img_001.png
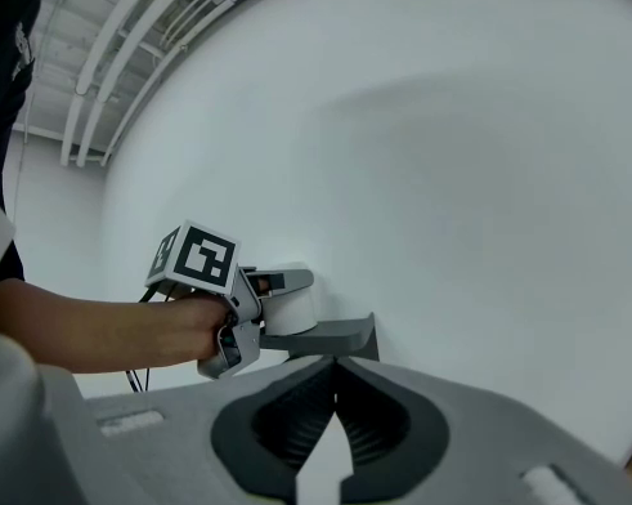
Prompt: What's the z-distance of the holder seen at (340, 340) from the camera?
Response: around 223 millimetres

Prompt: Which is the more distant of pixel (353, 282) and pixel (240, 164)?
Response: pixel (240, 164)

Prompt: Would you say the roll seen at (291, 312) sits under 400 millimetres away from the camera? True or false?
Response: true

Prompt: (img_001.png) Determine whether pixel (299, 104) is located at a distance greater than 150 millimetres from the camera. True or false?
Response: true

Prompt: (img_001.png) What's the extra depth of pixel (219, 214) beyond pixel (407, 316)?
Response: around 179 millimetres

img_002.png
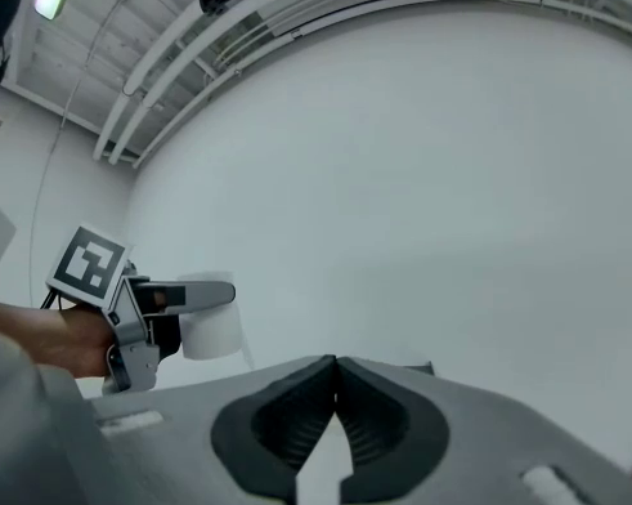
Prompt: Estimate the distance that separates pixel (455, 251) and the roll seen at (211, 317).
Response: around 402 millimetres

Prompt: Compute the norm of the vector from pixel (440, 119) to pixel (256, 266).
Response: around 609 millimetres

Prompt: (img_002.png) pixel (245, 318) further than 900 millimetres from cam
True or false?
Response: false

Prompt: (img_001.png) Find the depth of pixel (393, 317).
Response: around 261 millimetres

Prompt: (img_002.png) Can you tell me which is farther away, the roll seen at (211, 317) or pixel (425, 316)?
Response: pixel (425, 316)

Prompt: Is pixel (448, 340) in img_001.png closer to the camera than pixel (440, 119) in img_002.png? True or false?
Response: true

